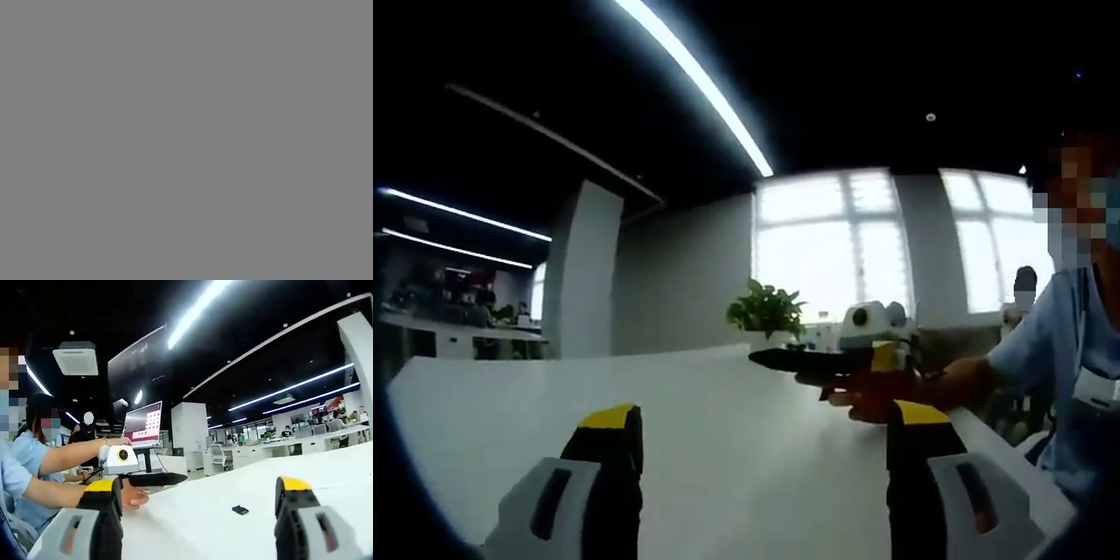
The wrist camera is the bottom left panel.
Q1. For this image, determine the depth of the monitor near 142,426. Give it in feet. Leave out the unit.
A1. 2.7

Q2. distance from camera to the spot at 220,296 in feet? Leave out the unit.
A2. 4.9

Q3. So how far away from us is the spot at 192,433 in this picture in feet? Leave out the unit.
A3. 16.8

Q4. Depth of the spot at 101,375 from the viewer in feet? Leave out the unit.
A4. 10.3

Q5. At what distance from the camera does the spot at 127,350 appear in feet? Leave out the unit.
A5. 2.9

